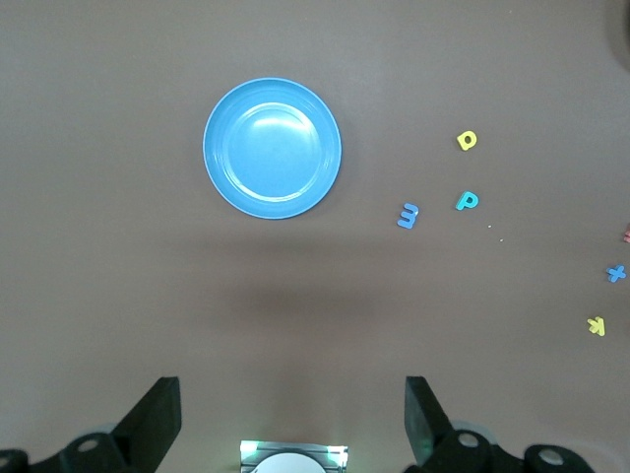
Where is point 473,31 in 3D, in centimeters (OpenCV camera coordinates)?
(21.9, -29.5, 53.2)

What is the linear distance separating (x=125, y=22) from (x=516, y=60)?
55.4 centimetres

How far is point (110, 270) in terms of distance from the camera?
0.610 metres

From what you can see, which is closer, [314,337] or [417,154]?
[417,154]

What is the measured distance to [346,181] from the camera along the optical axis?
0.581m

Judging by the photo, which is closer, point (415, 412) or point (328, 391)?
point (415, 412)

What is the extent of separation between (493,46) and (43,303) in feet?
2.626

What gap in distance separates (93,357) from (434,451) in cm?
69.3

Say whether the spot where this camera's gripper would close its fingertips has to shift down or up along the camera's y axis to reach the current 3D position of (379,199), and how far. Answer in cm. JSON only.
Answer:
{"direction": "up", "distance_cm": 12.6}

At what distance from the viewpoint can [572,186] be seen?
0.585 meters

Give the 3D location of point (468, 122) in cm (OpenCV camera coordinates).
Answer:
(22.2, -17.5, 56.2)

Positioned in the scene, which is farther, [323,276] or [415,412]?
[323,276]

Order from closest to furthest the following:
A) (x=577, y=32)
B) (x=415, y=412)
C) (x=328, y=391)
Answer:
(x=415, y=412) < (x=577, y=32) < (x=328, y=391)

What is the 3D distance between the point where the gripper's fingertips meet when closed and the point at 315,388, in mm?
534

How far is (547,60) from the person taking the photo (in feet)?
1.778

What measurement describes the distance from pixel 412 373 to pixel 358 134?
1.349 ft

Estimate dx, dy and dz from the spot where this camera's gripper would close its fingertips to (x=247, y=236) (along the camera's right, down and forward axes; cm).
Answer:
(-10.0, -7.0, 43.4)

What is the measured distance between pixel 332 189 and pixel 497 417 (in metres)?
0.505

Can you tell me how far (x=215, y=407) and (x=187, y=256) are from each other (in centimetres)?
27.7

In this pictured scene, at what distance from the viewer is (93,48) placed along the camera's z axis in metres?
0.534

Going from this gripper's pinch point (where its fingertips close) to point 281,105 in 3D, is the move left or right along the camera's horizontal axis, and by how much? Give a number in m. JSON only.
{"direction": "left", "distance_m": 0.043}

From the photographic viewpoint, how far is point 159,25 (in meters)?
0.527

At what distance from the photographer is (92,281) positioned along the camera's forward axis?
614 mm

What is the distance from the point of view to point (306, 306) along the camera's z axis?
62.7cm

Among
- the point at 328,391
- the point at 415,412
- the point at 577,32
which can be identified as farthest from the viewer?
the point at 328,391

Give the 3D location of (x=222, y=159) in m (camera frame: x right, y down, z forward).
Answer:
(-0.140, -0.120, 0.561)

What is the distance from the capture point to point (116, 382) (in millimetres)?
657
